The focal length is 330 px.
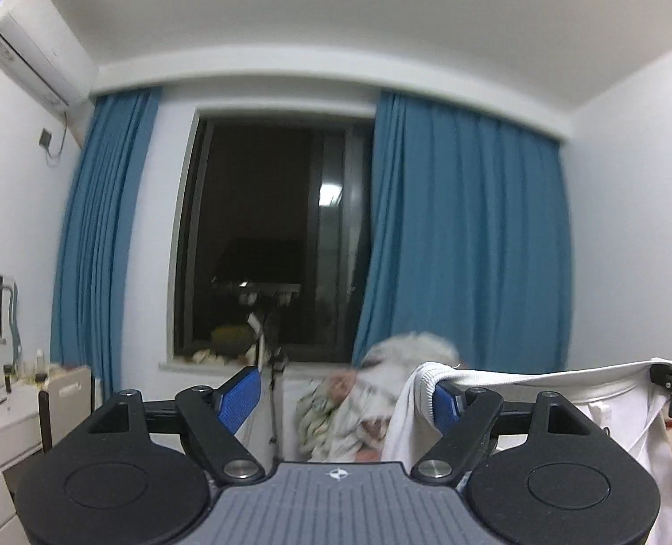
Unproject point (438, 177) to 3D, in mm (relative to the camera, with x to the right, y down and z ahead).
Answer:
(556, -529, 1700)

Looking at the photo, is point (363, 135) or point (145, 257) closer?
point (145, 257)

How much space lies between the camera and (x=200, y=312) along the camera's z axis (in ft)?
5.525

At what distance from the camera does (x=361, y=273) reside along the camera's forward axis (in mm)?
1788

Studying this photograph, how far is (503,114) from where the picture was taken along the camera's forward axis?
1.706 meters

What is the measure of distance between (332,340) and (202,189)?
1128 millimetres

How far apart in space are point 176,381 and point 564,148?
9.396 feet

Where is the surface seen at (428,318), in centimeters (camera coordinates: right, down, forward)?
(47.1, 23.2, 162.5)

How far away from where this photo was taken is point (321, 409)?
4.241 feet

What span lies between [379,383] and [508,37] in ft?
6.203

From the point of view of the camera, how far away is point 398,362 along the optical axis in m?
1.305

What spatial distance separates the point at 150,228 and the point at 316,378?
1.200 metres

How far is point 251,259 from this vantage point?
1.758 metres

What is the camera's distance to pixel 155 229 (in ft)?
5.263

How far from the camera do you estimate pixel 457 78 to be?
1.667m

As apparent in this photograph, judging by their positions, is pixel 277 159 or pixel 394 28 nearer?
pixel 394 28

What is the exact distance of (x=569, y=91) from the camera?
150.2 centimetres

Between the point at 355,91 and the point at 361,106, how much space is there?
0.344 ft

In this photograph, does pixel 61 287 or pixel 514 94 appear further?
pixel 514 94

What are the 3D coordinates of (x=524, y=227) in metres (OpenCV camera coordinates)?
(1.134, -0.288, 1.750)

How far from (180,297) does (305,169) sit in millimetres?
998
